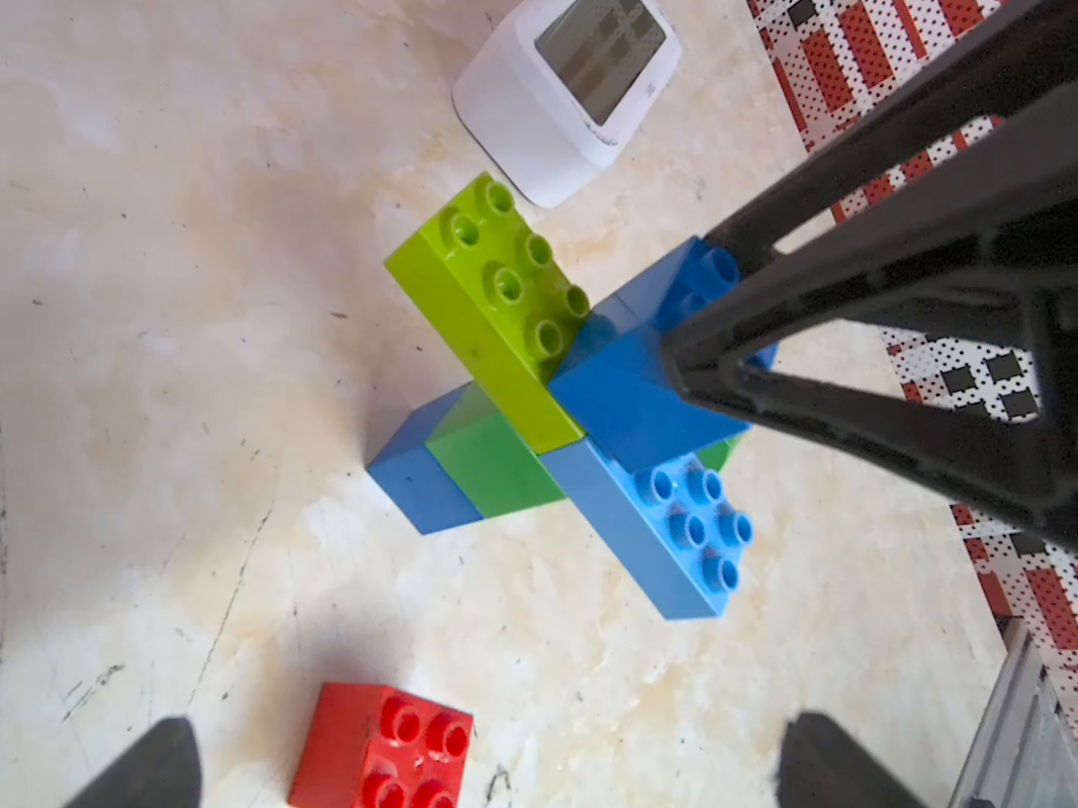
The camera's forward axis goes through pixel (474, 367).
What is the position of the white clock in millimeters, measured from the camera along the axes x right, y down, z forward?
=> (34, -118, 301)
